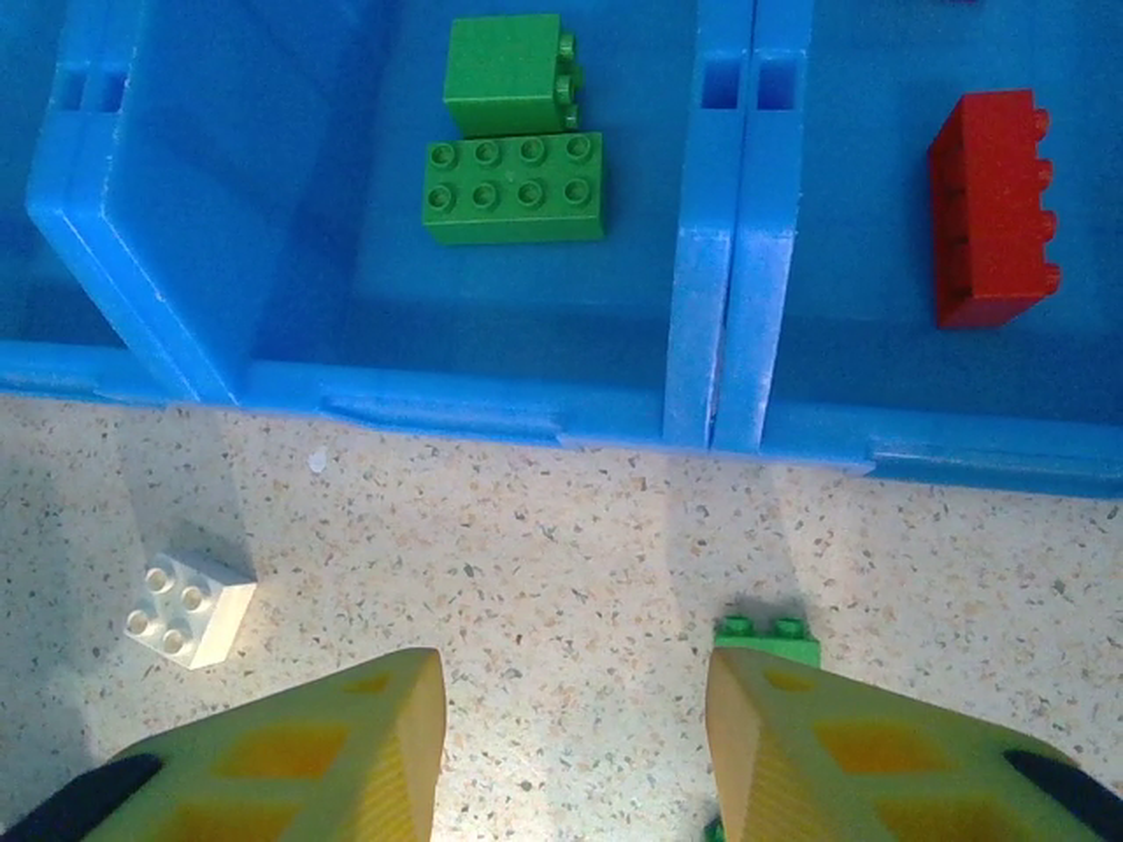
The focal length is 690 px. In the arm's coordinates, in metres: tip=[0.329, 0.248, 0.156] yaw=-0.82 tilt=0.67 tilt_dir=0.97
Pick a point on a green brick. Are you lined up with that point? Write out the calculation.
Green brick: at (532, 188)
Going straight down, the gripper lands at: (646, 608)
Offset right in the image ~ -0.032 m
Offset up in the image ~ 0.142 m
Image right, in the arm's axes = (cos(yaw), sin(yaw)) = (cos(-0.82), sin(-0.82)) = (0.682, -0.731)
Image up, in the arm's axes = (-sin(yaw), cos(yaw)) = (0.731, 0.682)
Move = offset right * image right + offset up * image up = -0.032 * (0.682, -0.731) + 0.142 * (0.731, 0.682) = (0.082, 0.120) m
New position = tip + move = (0.329, 0.248) + (0.082, 0.120) = (0.411, 0.368) m
Distance to move = sqrt(0.082**2 + 0.120**2) = 0.145 m
Lined up (within 0.02 m)? 0.145 >= 0.02, so no
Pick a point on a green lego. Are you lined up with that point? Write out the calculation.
Green lego: at (790, 641)
Going straight down, the gripper lands at: (646, 608)
Offset right in the image ~ 0.044 m
Offset up in the image ~ -0.010 m
Image right, in the arm's axes = (cos(yaw), sin(yaw)) = (cos(-0.82), sin(-0.82)) = (0.682, -0.731)
Image up, in the arm's axes = (-sin(yaw), cos(yaw)) = (0.731, 0.682)
Move = offset right * image right + offset up * image up = 0.044 * (0.682, -0.731) + (-0.010) * (0.731, 0.682) = (0.023, -0.039) m
New position = tip + move = (0.329, 0.248) + (0.023, -0.039) = (0.352, 0.209) m
Distance to move = sqrt(0.023**2 + (-0.039)**2) = 0.045 m
Lined up (within 0.02 m)? 0.045 >= 0.02, so no
